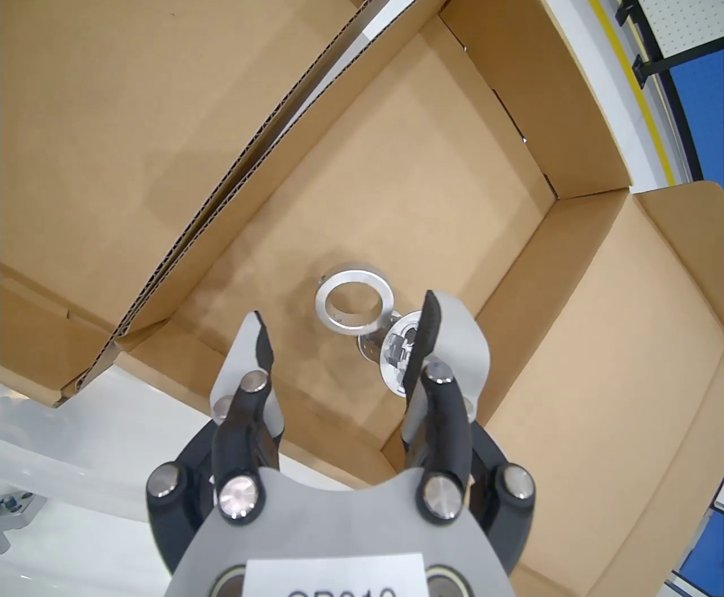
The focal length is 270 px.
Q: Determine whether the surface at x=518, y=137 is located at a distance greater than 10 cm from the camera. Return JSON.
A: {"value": true}
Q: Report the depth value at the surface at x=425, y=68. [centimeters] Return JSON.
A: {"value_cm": 20.6}
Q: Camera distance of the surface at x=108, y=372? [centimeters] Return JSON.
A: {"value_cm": 17.2}
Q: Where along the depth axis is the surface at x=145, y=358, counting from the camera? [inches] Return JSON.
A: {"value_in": 4.9}
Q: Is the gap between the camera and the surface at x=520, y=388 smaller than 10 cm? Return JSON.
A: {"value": false}
